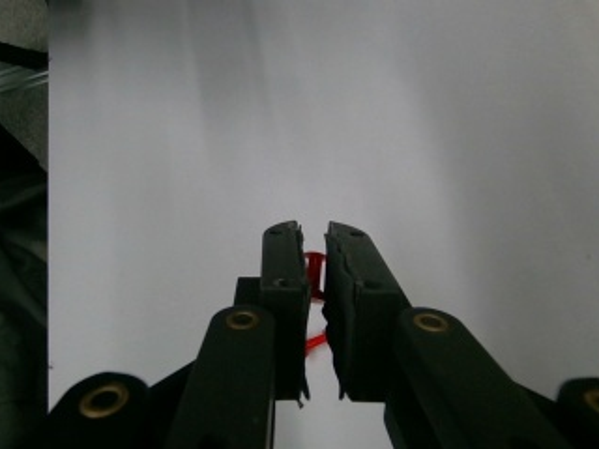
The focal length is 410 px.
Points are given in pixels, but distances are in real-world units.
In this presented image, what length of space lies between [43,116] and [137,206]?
1.142m

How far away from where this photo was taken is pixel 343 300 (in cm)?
8.3

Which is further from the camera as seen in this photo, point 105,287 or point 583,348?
point 105,287

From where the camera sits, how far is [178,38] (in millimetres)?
256

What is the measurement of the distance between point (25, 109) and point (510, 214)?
4.414 ft

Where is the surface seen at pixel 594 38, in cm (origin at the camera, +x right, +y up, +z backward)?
(14.6, 9.3, -21.2)

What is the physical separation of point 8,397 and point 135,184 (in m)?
0.184

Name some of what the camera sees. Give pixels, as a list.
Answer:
- red pushpin (315,272)

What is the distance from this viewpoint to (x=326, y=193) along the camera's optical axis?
0.208 metres

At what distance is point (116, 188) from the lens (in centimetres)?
22.6

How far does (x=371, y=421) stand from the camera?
0.171 m

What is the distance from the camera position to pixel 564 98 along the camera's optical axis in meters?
0.204

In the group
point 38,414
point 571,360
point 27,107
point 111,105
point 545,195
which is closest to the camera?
point 571,360

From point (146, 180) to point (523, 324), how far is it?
0.198 metres

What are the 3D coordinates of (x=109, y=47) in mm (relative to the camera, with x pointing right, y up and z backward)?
(-127, 118, -261)

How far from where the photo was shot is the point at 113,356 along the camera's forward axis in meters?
0.196

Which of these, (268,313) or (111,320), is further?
(111,320)

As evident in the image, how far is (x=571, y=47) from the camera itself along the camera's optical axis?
21.2 cm
